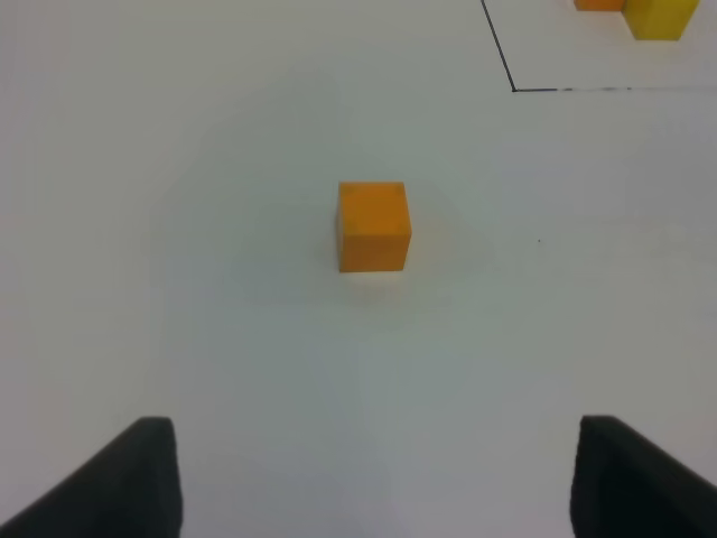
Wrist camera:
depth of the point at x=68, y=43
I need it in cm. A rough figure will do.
It's 52 cm away.
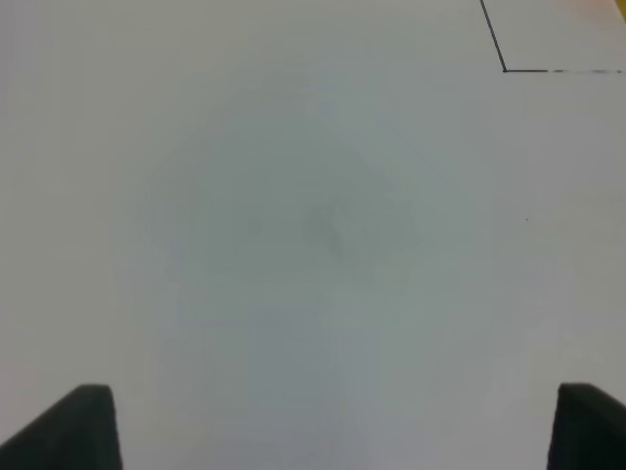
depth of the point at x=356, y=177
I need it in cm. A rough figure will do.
It's 39 cm away.
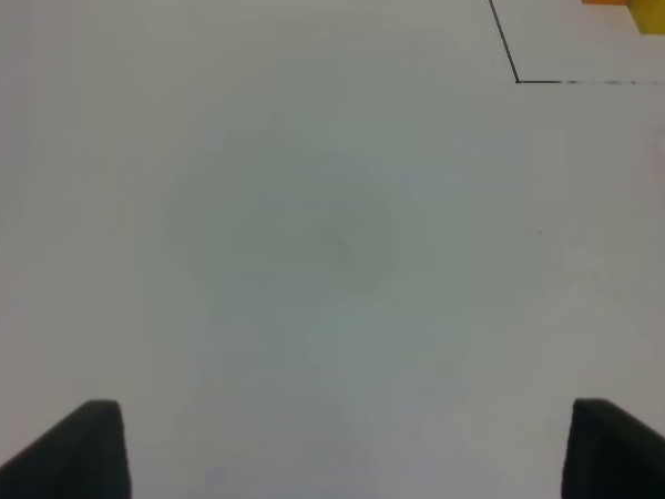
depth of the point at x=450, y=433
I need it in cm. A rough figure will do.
It's 30 cm away.
